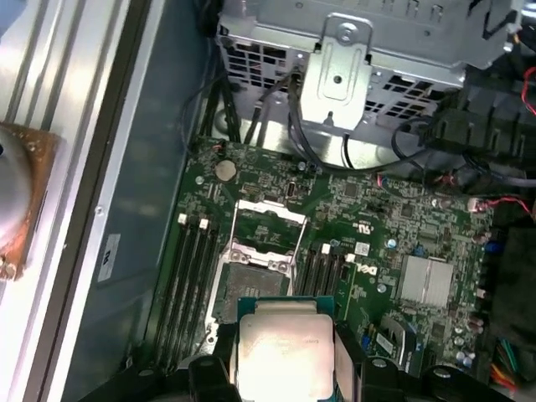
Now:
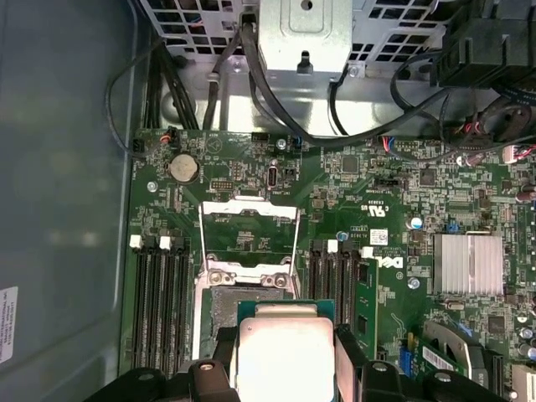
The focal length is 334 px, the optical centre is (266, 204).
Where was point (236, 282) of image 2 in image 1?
[249, 262]
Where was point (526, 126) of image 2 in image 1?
[489, 185]
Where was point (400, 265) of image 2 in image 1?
[374, 273]
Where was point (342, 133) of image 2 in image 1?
[349, 165]
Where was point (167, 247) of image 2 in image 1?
[204, 227]
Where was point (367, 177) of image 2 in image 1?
[361, 202]
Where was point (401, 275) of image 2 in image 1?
[373, 280]
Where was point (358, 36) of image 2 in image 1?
[373, 97]
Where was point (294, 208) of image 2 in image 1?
[303, 216]
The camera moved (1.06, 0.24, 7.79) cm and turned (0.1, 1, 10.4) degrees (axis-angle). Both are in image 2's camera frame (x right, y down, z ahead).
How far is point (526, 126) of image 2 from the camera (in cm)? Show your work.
Same point in image 1: (489, 185)
Lens distortion: small
With the camera's turn undone = (489, 185) rotated by (-0.1, -1, -10.4) degrees = (474, 147)
Shift in x = 474 - 526 = -52 px
Pixels from centre = 474 - 266 = 208 px
Depth = (focal length * move right - pixels from centre * move ahead) / shift = (334 * 1.06 - 208 * 7.79) / (-52) = (354.04 - 1620.32) / (-52) = -1266.28 / (-52) = 24.4 cm
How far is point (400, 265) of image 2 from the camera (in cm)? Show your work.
Same point in image 1: (374, 273)
Lens distortion: small
With the camera's turn undone = (374, 273) rotated by (-0.1, -1, -10.4) degrees = (378, 253)
Shift in x = 378 - 400 = -22 px
Pixels from centre = 378 - 266 = 112 px
Depth = (focal length * move right - pixels from centre * move ahead) / shift = (334 * 1.06 - 112 * 7.79) / (-22) = (354.04 - 872.48) / (-22) = -518.44 / (-22) = 23.6 cm
